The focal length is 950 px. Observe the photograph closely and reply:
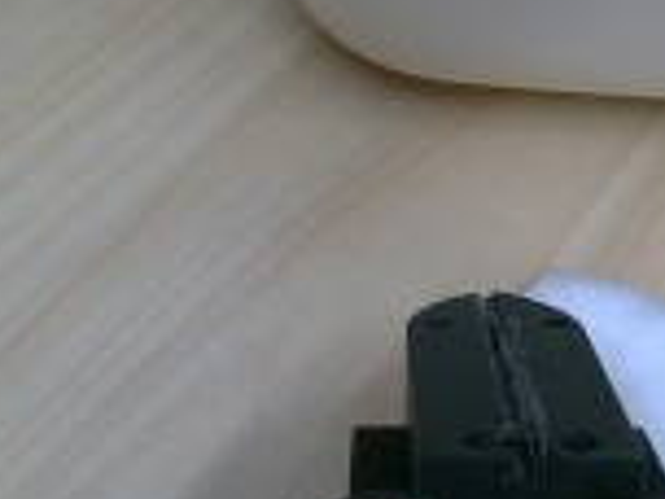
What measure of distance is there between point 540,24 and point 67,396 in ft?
0.303

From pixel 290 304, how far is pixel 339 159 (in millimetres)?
29

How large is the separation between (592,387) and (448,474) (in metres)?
0.018

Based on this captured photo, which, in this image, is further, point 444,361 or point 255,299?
point 255,299

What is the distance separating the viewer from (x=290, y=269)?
156 mm

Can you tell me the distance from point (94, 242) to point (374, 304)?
0.047m

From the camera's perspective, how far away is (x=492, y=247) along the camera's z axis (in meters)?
0.158

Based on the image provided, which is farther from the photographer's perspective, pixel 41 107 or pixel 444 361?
pixel 41 107

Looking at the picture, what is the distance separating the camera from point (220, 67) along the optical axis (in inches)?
6.94

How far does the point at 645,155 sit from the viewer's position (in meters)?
0.168

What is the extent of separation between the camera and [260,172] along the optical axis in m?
0.165

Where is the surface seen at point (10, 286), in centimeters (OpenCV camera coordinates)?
(-5.0, 0.6, 15.4)

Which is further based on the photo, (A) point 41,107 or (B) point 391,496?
(A) point 41,107

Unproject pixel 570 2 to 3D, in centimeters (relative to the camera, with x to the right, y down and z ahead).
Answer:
(3.6, -3.7, 14.4)

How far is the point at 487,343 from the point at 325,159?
0.250 ft

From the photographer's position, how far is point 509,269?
156 mm

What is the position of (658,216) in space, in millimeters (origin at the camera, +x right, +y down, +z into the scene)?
(56, -6, 161)

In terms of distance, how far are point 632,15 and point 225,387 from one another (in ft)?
0.276

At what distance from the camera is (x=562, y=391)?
0.086m

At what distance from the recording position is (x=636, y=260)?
6.18 inches

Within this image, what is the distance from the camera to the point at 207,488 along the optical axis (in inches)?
5.42
